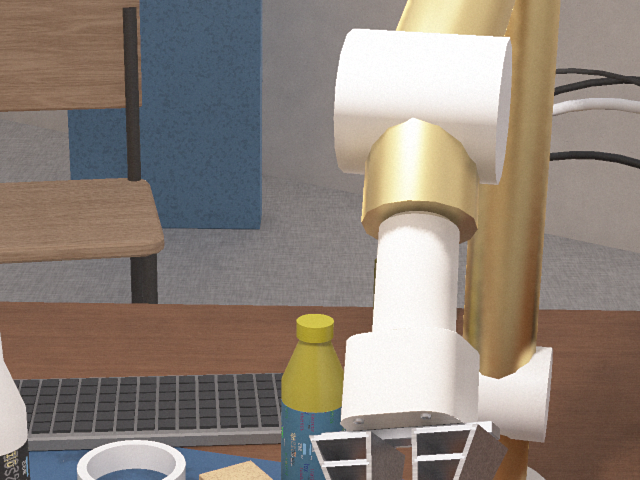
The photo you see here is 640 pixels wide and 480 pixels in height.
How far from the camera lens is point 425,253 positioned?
680 millimetres

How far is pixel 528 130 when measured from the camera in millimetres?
1016

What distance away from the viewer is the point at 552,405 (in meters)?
1.370

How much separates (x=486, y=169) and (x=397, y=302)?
90 mm

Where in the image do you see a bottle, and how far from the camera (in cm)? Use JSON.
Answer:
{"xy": [310, 397], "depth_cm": 111.4}

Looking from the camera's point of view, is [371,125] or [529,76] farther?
[529,76]

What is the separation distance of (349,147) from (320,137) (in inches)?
146.07

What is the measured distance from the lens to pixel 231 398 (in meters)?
1.335

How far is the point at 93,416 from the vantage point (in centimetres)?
129.7

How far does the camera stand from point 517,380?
1082 millimetres

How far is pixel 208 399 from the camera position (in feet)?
4.372

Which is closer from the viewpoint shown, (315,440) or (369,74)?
(315,440)

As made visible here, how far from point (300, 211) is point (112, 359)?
277.0 centimetres

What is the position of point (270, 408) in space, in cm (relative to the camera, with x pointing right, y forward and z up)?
(-4.7, 131.5, -15.9)

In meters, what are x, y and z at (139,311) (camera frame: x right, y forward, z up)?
(-0.205, 1.584, -0.081)

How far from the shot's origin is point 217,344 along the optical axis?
149.9 centimetres

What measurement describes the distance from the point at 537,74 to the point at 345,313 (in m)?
0.632
